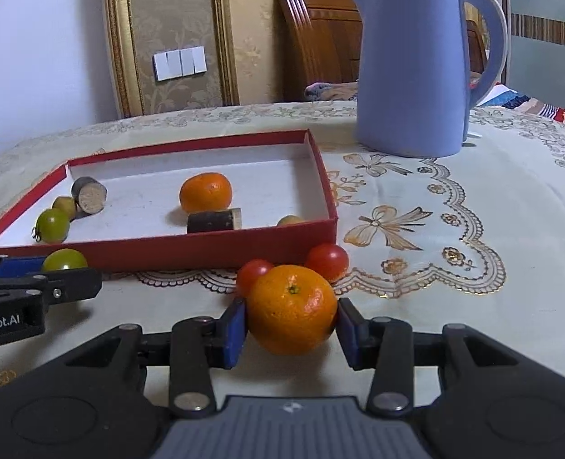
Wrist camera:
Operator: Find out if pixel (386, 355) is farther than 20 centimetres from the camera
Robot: Nope.
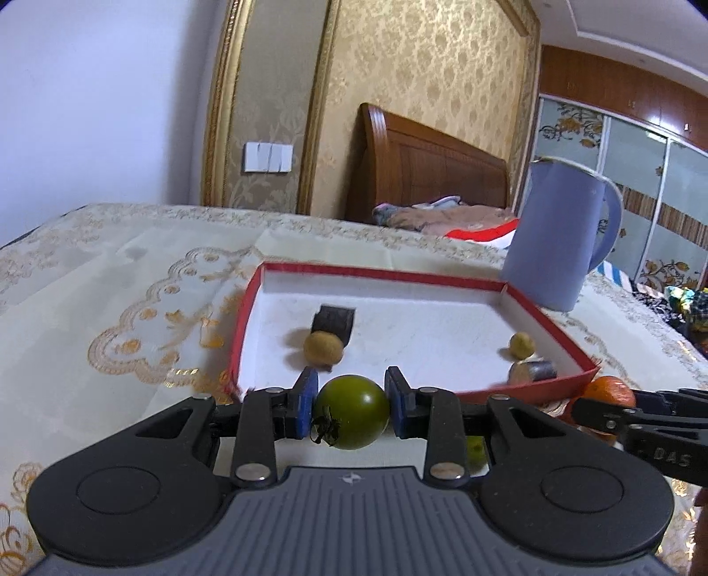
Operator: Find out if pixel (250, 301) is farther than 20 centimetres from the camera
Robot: Yep.
